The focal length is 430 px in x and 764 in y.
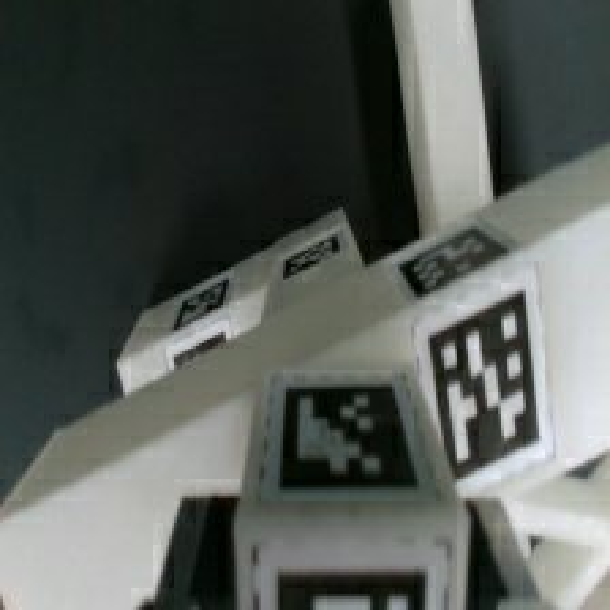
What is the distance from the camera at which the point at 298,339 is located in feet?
0.34

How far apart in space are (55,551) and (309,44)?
0.440 feet

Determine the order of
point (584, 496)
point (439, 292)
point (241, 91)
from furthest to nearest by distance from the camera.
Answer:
point (241, 91) > point (584, 496) > point (439, 292)

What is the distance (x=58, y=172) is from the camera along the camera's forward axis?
0.18m

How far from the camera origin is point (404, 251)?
0.12m

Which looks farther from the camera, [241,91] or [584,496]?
[241,91]

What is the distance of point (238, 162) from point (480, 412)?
0.396 ft

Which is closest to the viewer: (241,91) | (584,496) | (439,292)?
(439,292)

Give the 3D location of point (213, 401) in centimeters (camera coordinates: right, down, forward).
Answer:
(-2.1, 1.3, 9.6)

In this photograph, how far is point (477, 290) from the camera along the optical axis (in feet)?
0.30

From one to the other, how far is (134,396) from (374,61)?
4.71 inches

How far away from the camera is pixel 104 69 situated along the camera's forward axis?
6.98 inches

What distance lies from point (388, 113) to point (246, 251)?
0.07m

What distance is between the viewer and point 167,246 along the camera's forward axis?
187 millimetres

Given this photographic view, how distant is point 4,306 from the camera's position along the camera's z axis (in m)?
0.19

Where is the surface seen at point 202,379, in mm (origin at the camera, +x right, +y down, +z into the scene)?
(-26, 11, 107)

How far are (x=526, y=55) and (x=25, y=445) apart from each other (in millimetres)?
240

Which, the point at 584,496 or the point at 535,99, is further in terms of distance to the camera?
the point at 535,99

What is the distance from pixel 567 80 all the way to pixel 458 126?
0.212ft

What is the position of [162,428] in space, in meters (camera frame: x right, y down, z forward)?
(-0.033, 0.016, 0.097)

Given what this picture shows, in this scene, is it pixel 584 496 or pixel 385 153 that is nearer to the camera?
pixel 584 496

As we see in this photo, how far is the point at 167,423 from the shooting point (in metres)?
0.10

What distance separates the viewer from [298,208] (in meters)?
0.19
